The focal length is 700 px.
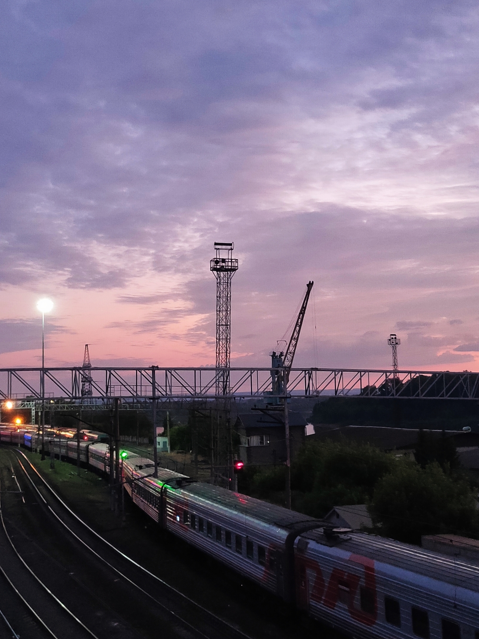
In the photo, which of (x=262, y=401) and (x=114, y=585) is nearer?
(x=114, y=585)

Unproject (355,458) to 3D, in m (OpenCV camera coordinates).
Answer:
(8.64, 10.42, 54.98)

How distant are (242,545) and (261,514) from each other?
122 cm

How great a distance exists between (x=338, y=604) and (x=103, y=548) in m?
18.3

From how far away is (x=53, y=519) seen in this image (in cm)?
4278

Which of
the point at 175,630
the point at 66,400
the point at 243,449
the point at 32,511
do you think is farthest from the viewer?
the point at 243,449

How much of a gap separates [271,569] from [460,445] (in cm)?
5278

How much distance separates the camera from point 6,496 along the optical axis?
5133 centimetres

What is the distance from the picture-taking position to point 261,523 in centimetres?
2486

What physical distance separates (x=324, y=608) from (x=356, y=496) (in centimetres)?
3112

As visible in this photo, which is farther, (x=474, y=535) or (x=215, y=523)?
(x=474, y=535)

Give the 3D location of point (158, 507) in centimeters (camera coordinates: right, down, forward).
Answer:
(-405, 921, 3582)

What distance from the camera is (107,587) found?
2868cm

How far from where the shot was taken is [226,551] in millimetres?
26904

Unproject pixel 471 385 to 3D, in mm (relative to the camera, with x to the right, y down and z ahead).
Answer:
(11356, 3176, 35692)

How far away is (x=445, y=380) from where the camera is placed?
3776 centimetres

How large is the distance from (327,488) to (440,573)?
121 feet

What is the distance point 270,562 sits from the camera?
77.4ft

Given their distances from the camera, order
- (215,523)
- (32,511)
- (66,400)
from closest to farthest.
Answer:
(215,523) < (66,400) < (32,511)

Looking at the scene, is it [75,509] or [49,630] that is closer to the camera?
[49,630]

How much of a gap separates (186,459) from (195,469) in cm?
2909

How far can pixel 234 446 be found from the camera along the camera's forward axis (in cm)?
7404

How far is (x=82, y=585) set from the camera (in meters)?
29.2
